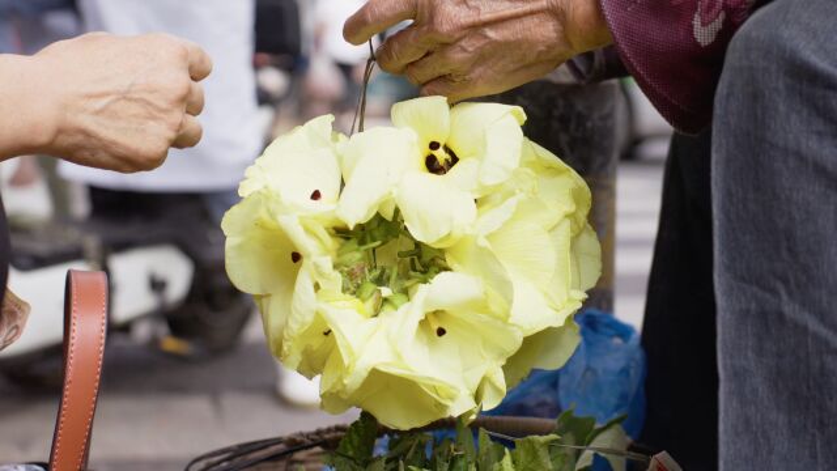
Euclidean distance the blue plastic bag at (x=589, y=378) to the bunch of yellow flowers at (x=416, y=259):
29.5 centimetres
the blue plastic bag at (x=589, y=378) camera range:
123.9 centimetres
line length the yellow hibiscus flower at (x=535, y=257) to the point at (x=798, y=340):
14.8 centimetres
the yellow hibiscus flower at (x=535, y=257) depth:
98.3 centimetres
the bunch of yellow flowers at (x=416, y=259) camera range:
98.3 centimetres
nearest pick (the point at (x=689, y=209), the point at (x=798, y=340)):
the point at (x=798, y=340)
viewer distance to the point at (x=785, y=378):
93.6 centimetres
